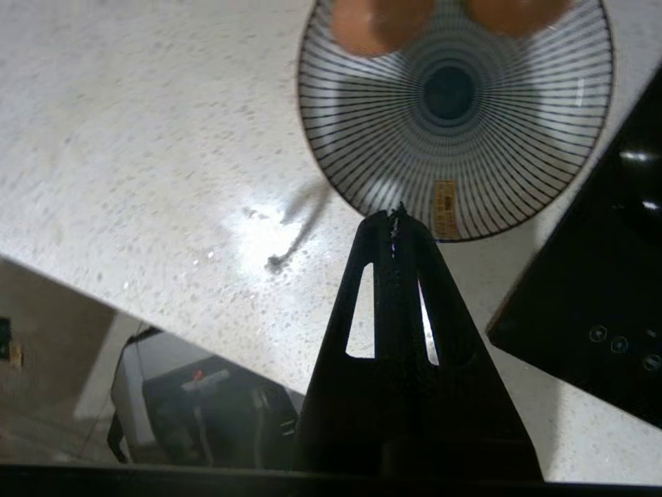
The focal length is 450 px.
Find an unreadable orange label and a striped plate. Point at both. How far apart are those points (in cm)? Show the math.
Unreadable orange label: at (445, 201), depth ≈ 27.8 cm
Striped plate: at (387, 145), depth ≈ 27.8 cm
Gap across the image ≈ 5.0 cm
Depth gap = 27.8 - 27.8 = 0.0 cm
Total distance = √(gap across the image² + depth gap²) = √(5.0² + 0.0²) = 5.0 cm
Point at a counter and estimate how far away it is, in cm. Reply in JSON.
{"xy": [78, 103], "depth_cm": 27.9}
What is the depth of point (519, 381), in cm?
32.2
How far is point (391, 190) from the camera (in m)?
0.278
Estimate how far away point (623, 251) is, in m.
0.297
